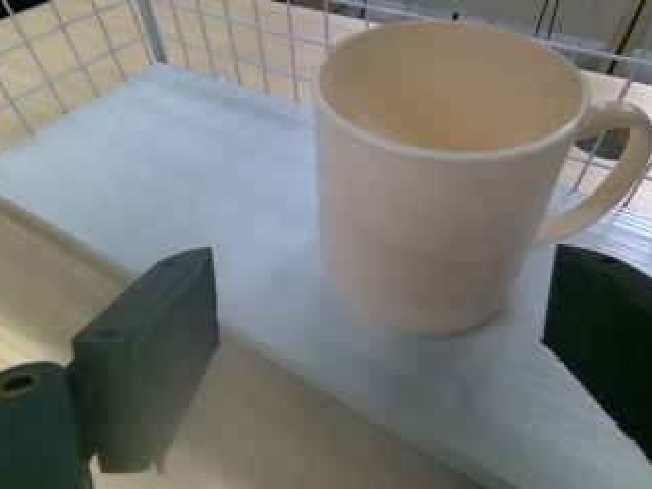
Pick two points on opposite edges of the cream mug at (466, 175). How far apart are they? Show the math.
True size ≈ 11.1 cm
Endpoints: (319, 184), (645, 166)
Size in the image = √((645 - 319)² + (184 - 166)²) = 326 px
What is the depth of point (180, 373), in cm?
8.2
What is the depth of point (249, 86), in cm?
33.4
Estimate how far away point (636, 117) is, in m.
0.138
